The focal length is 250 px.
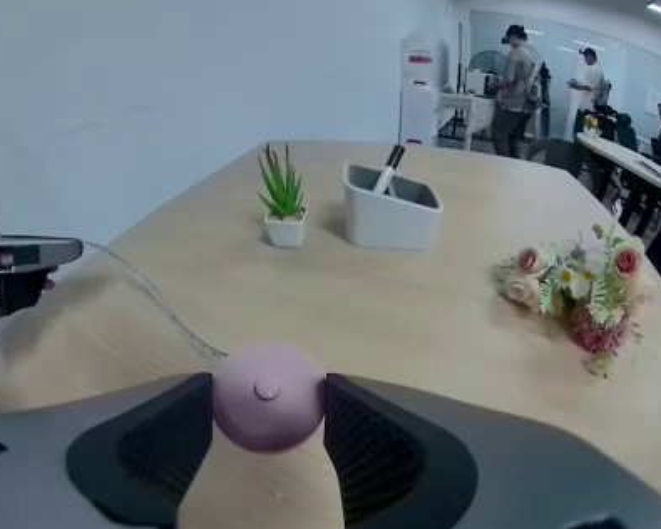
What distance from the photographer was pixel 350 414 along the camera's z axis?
90 millimetres

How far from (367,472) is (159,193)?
772mm

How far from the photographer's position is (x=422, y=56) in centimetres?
189.0

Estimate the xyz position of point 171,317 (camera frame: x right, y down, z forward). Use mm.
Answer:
(-176, 63, 245)

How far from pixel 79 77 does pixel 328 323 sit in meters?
0.74

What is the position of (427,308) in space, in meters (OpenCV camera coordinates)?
(0.103, 0.046, 0.268)

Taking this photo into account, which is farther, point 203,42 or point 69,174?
point 203,42

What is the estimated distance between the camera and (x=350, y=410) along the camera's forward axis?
9.0 cm

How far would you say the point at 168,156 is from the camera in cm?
58.2

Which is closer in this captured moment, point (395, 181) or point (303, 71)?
point (395, 181)

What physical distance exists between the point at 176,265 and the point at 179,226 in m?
0.12

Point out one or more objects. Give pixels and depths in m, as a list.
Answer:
- small round pink tape measure [270,402]: 0.105 m

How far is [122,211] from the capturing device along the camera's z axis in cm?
51.5

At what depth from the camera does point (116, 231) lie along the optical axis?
0.51m

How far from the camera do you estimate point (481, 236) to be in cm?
37.1

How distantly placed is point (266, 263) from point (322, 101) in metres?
1.15

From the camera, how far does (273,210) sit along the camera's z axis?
31.9 cm

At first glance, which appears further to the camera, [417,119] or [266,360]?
[417,119]
